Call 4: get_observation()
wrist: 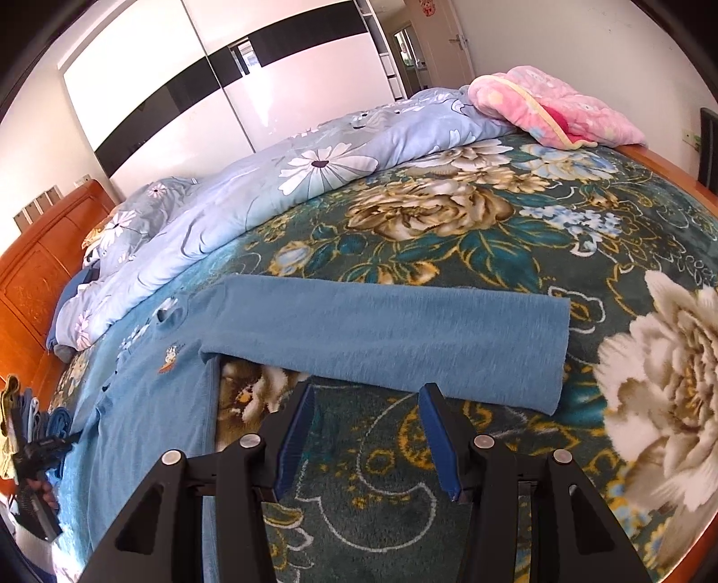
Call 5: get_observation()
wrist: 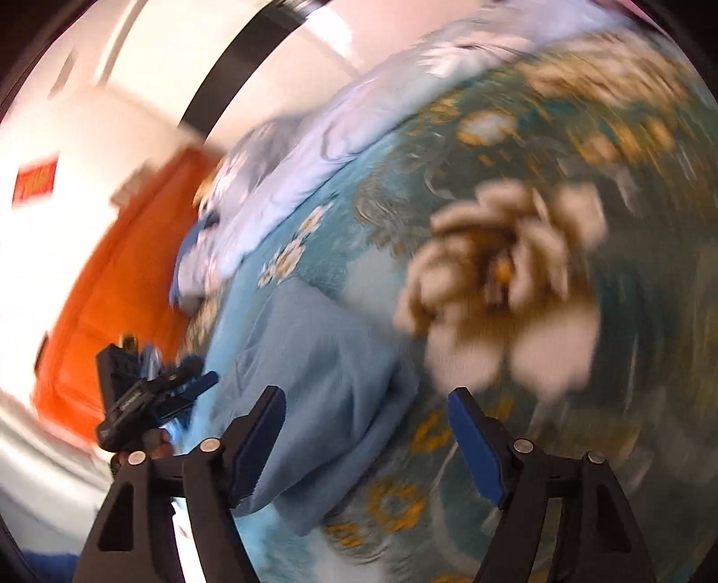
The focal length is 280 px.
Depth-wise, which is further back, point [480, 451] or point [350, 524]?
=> As for point [480, 451] and point [350, 524], the farther away is point [350, 524].
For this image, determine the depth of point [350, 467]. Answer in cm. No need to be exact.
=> From the viewpoint of this photo, point [350, 467] is 15 centimeters away.
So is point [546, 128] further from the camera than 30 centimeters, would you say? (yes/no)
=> No.
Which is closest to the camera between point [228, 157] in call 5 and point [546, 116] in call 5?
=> When point [228, 157] in call 5 and point [546, 116] in call 5 are compared by distance to the camera, the closer is point [546, 116] in call 5.
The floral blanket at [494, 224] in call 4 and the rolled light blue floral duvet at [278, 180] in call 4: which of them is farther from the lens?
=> Depth comparison of the floral blanket at [494, 224] in call 4 and the rolled light blue floral duvet at [278, 180] in call 4: the farther is the rolled light blue floral duvet.
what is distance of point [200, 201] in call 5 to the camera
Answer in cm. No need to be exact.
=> From where the picture was taken, point [200, 201] in call 5 is about 112 centimeters away.
